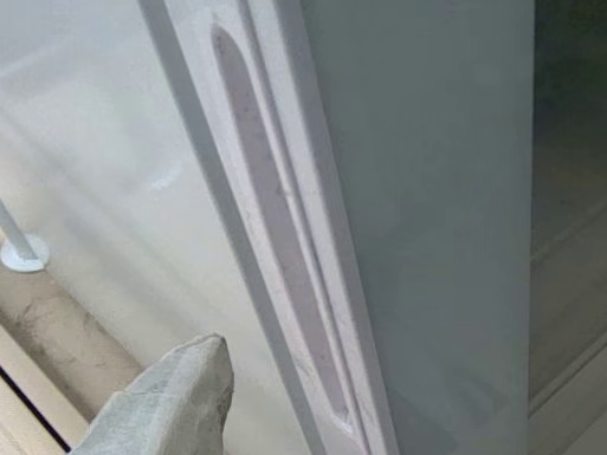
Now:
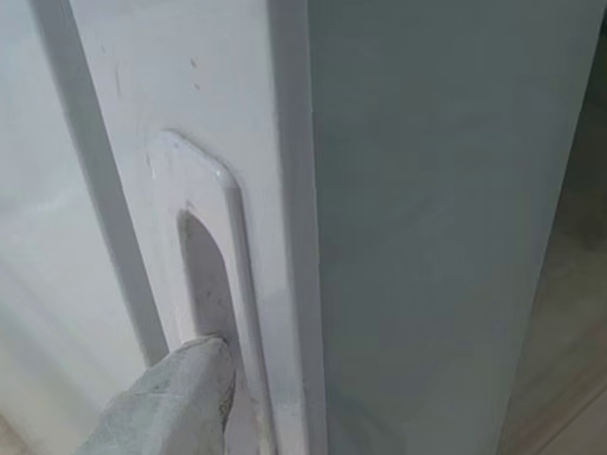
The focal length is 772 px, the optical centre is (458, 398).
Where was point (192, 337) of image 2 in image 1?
[245, 171]
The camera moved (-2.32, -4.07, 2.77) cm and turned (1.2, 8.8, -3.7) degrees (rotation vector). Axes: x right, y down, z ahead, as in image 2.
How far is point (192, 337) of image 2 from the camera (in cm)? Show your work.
Match in image 1: (245, 171)
Lens distortion: small
Without the rotation = (245, 171) rotated by (-1.2, -8.8, 3.7) degrees = (128, 159)
Shift in y = 159 - 337 = -178 px
Pixels from centre = 159 - 398 = -239 px
Depth = (focal length * move down - pixels from centre * move ahead) / shift = (772 * (-4.07) - (-239) * 2.77) / (-178) = (-3142.04 - (-662.03)) / (-178) = -2480.01 / (-178) = 13.9 cm
